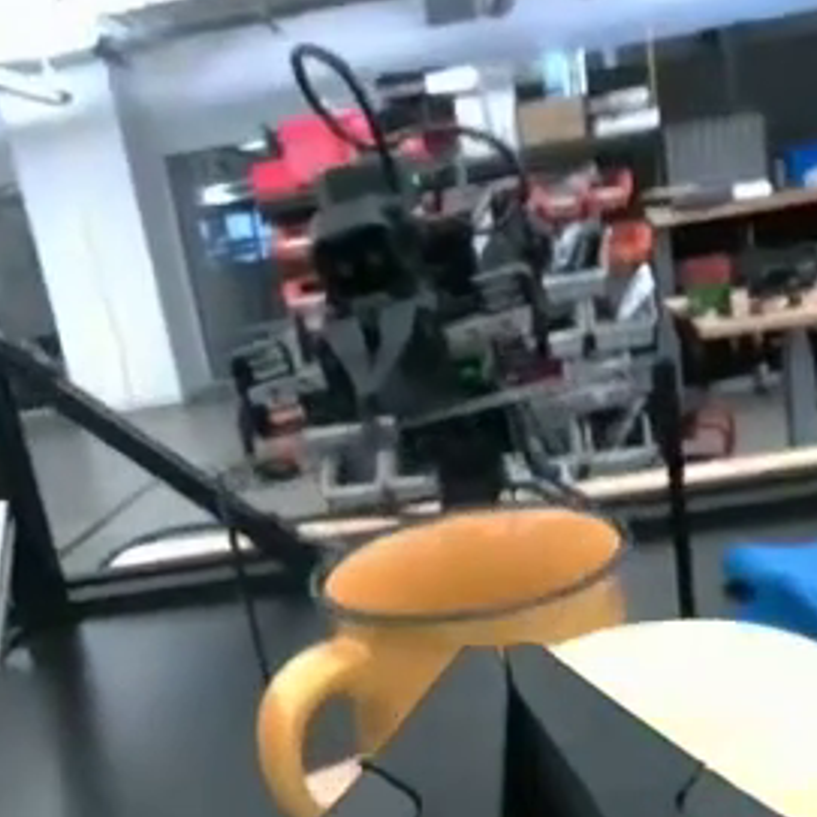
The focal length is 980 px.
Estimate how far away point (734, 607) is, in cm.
56.6
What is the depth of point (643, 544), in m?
0.69
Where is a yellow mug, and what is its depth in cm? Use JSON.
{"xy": [489, 577], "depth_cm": 36.1}
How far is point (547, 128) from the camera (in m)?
1.96
